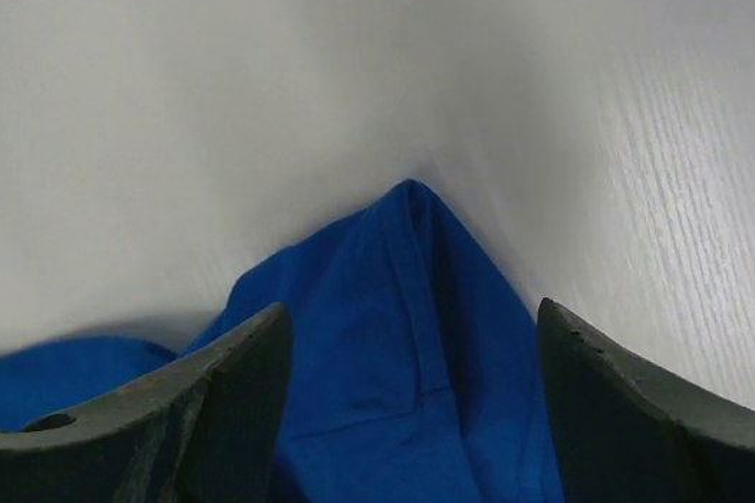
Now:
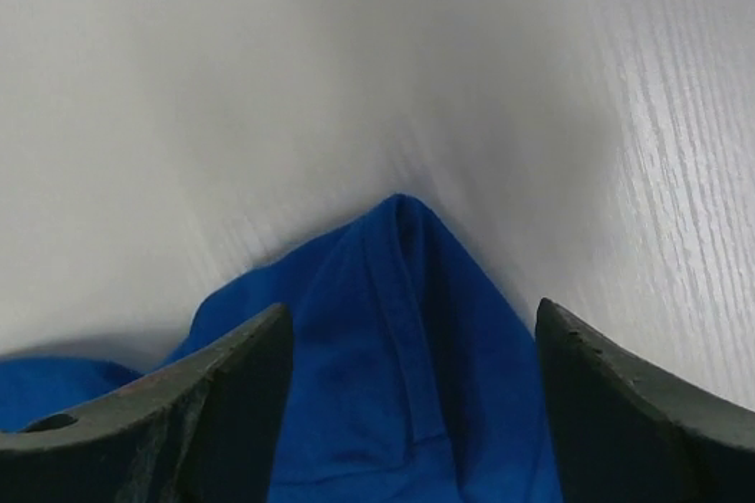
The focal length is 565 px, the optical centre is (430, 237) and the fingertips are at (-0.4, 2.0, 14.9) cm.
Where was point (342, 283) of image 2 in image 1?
[360, 255]
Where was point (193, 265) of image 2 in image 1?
[223, 250]
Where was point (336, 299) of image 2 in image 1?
[354, 270]
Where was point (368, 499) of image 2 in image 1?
[380, 446]
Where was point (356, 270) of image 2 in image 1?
[372, 244]
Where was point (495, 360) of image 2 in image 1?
[495, 324]
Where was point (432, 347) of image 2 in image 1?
[438, 314]
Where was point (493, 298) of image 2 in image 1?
[492, 272]
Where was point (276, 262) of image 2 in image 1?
[302, 242]
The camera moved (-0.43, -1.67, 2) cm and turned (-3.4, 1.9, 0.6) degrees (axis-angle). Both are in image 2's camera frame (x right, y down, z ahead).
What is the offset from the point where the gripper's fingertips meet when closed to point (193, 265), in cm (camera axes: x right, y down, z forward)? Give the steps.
Match in image 1: (223, 250)
Lens distortion: small
With the camera's turn undone = (223, 250) rotated by (3.4, -1.9, -0.6) degrees = (201, 219)
Shift in y = 219 - 265 = -46 px
Pixels from centre = 219 - 237 = -18 px
Depth = (focal length · move down - pixels from centre · move ahead) / shift = (565 · (-1.67) - (-18) · 2) / (-46) = (-943.55 - (-36)) / (-46) = -907.55 / (-46) = 19.7 cm
Right of the camera = (x - centre x) · depth / focal length = (193 - 430) · 19.7 / 565 = -8.3 cm
Down from the camera = (y - centre y) · depth / focal length = (265 - 237) · 19.7 / 565 = 1.0 cm
Offset = (right, down, depth) - fingertips = (-8.3, 1.0, 19.7) - (-0.4, 2.0, 14.9) = (-7.9, -1.0, 4.8) cm
Between the fingers? no
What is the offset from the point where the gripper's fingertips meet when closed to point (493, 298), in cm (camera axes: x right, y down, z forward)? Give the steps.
Match in image 1: (492, 272)
Lens distortion: small
With the camera's turn undone = (492, 272) rotated by (3.4, -1.9, -0.6) degrees = (473, 238)
Shift in y = 238 - 298 = -60 px
Pixels from centre = 238 - 237 = 1 px
Depth = (focal length · move down - pixels from centre · move ahead) / shift = (565 · (-1.67) - 1 · 2) / (-60) = (-943.55 - 2) / (-60) = -945.55 / (-60) = 15.8 cm
Right of the camera = (x - centre x) · depth / focal length = (493 - 430) · 15.8 / 565 = 1.8 cm
Down from the camera = (y - centre y) · depth / focal length = (298 - 237) · 15.8 / 565 = 1.7 cm
Offset = (right, down, depth) - fingertips = (1.8, 1.7, 15.8) - (-0.4, 2.0, 14.9) = (2.2, -0.3, 0.9) cm
Between the fingers? maybe
